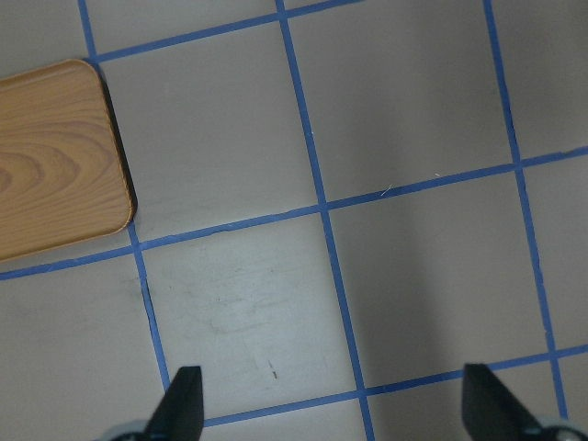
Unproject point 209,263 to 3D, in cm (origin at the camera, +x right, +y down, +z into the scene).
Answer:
(-11.0, 5.2, 53.6)

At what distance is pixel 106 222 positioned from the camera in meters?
0.53

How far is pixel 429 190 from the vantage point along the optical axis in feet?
1.71

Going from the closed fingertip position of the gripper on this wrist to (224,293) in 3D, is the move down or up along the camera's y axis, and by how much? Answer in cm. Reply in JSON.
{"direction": "down", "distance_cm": 3.2}

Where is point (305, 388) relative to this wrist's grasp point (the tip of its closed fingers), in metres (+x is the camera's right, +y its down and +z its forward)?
(-0.001, 0.152, 0.378)

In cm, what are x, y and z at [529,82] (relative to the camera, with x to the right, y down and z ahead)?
(28.1, -16.9, 51.2)

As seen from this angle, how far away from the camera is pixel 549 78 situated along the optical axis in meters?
0.51

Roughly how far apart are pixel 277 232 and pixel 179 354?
0.20 meters

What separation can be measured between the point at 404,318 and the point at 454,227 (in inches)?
5.03

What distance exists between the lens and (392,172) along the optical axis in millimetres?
523

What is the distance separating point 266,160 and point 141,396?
0.34 m

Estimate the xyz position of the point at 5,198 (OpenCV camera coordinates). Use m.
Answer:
(-0.369, -0.030, 0.538)

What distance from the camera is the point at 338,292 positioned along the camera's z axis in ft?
1.74

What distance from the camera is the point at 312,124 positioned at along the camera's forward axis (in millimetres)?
523

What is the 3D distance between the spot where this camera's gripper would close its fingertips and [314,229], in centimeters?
37.2

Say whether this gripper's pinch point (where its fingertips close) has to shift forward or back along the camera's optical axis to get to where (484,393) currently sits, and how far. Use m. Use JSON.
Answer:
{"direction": "back", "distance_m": 0.032}

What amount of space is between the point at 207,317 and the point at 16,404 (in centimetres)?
27.9

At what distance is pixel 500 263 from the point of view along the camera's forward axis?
1.715 ft

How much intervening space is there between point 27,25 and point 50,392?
1.538 ft

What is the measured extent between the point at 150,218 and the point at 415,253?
0.33 metres

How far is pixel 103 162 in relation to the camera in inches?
20.90

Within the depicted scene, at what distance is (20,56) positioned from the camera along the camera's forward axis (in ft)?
1.75
